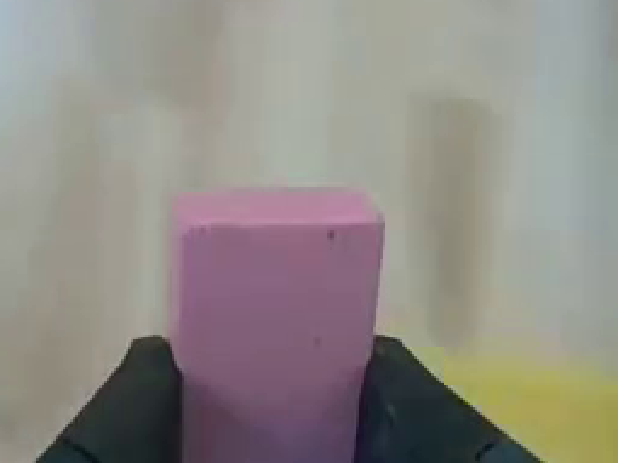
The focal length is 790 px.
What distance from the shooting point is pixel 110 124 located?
0.24 meters

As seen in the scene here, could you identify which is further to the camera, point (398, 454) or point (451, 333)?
point (451, 333)

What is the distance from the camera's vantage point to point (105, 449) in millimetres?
69

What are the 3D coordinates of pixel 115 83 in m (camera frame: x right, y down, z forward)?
(-0.061, -0.046, 0.240)

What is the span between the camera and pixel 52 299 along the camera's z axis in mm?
224

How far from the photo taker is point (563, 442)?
0.30m

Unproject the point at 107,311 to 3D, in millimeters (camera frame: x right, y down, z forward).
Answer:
(-61, 24, 232)

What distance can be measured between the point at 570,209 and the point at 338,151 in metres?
0.11

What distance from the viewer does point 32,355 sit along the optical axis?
0.721ft

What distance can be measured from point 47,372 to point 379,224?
6.23 inches

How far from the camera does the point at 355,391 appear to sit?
9.5 cm

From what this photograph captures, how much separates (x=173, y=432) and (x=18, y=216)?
0.15 metres

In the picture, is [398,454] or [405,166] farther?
[405,166]

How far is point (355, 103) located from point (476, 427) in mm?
211

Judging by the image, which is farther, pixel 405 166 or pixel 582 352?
pixel 582 352

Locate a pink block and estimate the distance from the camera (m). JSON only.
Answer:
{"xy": [275, 289], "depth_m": 0.094}

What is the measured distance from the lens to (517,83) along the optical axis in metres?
0.32

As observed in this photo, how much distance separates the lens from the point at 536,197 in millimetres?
321
